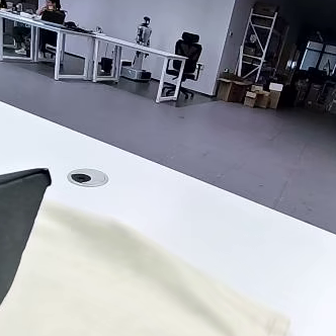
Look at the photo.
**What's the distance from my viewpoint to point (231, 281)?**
31.3 centimeters

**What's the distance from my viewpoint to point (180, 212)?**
42.4 centimeters

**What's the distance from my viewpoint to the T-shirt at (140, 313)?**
26.7 centimeters

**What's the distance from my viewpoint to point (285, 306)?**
29.2 centimeters

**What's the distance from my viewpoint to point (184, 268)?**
32.0 centimeters

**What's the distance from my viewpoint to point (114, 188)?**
46.2 centimeters

